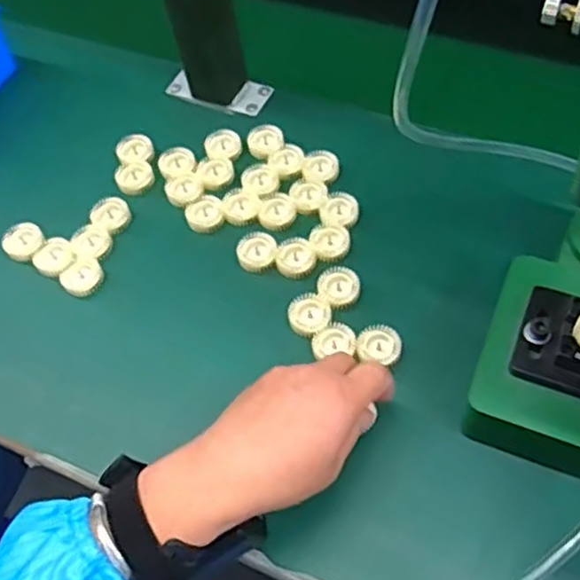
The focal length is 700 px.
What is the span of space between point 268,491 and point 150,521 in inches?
2.49

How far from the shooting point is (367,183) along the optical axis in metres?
0.598

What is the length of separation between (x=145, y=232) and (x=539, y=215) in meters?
0.320

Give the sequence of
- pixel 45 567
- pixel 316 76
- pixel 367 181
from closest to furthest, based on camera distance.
pixel 45 567
pixel 367 181
pixel 316 76

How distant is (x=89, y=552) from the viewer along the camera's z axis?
364 mm

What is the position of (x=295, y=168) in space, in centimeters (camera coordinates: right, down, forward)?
(0.5, -10.5, 60.2)

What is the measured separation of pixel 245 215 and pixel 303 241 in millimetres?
60

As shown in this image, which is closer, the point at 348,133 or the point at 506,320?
the point at 506,320

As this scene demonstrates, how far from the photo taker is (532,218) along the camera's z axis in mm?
539

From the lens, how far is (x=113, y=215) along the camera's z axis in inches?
23.28

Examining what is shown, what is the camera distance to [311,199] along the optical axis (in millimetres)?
581

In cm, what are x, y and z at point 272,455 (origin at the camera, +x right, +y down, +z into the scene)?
(-0.9, 8.9, 38.1)

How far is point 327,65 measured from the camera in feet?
2.184

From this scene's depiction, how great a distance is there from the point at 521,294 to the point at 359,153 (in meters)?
0.226

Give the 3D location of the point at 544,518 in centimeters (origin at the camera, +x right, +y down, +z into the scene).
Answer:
(15.6, 14.0, 42.6)

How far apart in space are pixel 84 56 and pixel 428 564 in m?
0.614

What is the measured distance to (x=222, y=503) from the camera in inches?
14.69

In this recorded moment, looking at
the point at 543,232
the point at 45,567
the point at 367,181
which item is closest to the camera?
the point at 45,567

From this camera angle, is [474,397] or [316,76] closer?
[474,397]

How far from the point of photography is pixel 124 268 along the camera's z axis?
1.885ft

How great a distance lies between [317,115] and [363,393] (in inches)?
13.36

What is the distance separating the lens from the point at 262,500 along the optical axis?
38.5 centimetres

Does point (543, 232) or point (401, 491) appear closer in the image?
point (401, 491)
